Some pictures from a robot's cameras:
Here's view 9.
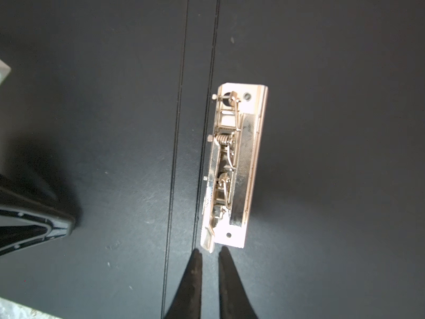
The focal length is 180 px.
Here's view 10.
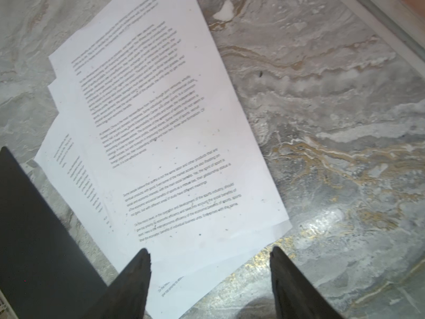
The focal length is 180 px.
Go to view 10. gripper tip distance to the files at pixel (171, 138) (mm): 142
